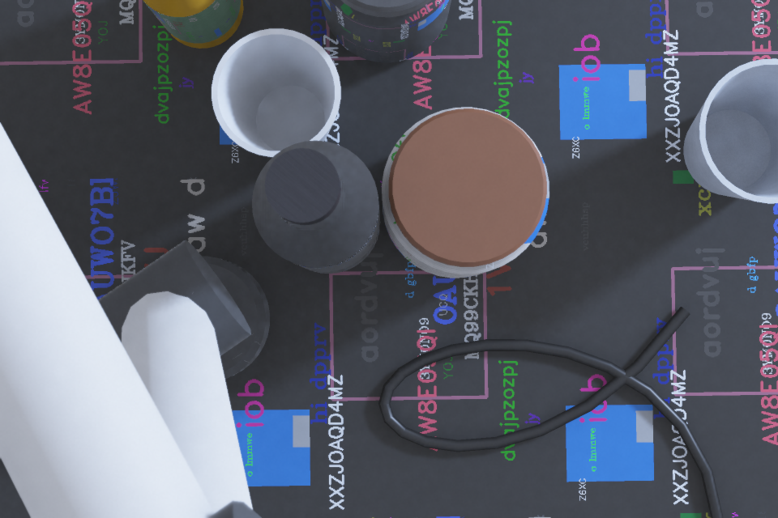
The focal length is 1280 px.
Measured from the camera, the bottle at x=317, y=206 is 0.515 m away.
The distance from the camera to the cup at x=275, y=91 is 0.744 m.
The point at x=430, y=205 lies at roughly 0.628 m from the camera.
The point at x=403, y=34 is at a depth of 0.671 m.
In this image, the depth of the point at x=677, y=8 is roughly 0.750 m.
In camera coordinates, the point at x=106, y=380 has a depth of 0.329 m.
